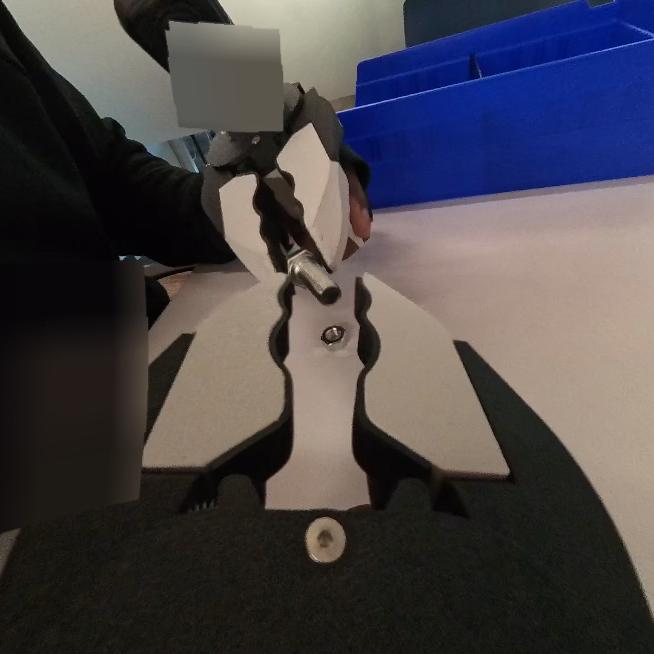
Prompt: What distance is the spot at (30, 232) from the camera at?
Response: 233 millimetres

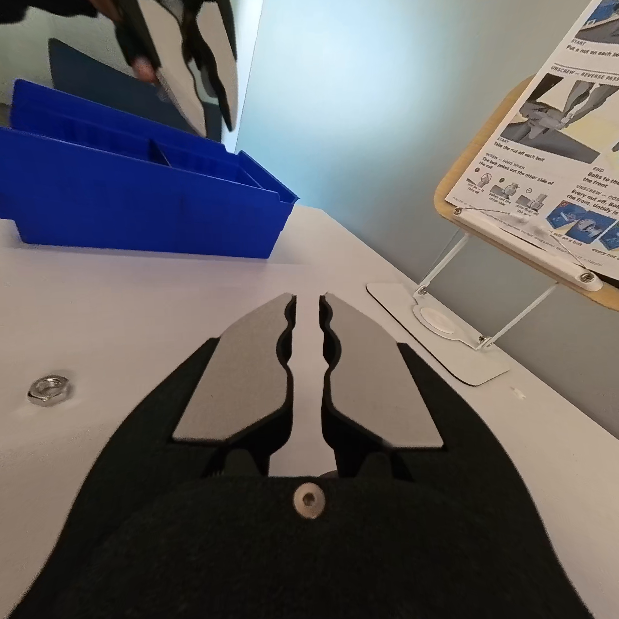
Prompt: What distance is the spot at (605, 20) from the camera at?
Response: 340 millimetres

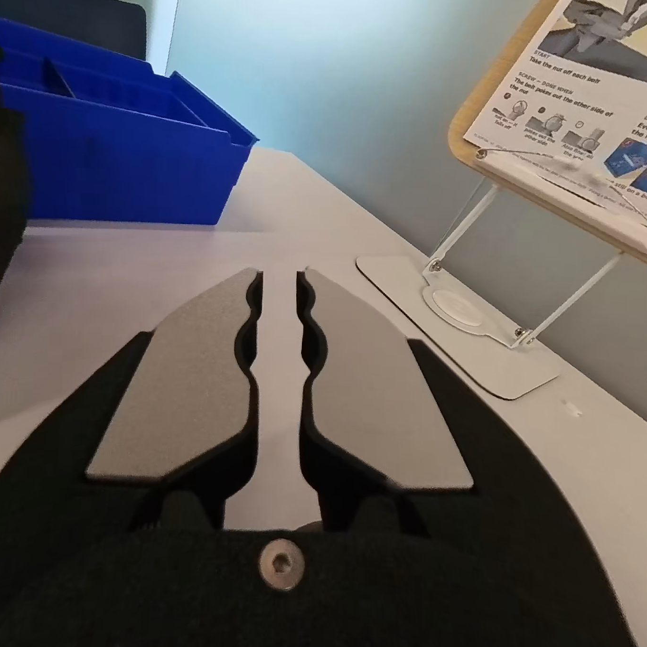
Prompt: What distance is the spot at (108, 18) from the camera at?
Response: 839 millimetres

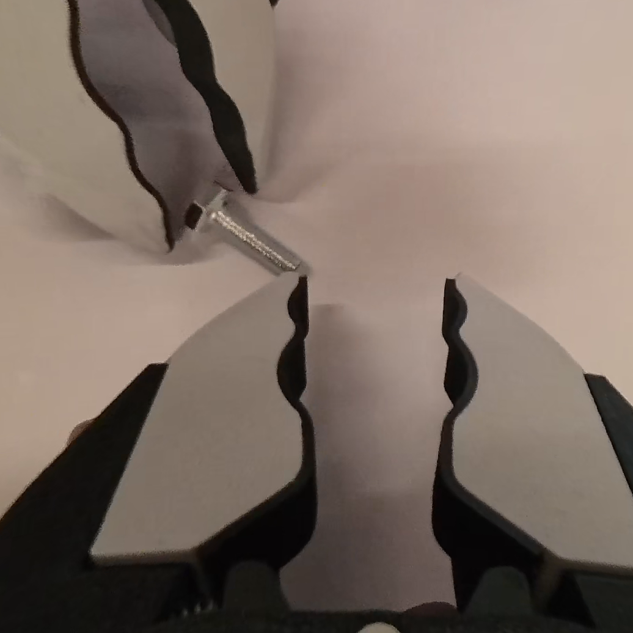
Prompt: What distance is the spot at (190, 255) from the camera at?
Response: 166 millimetres

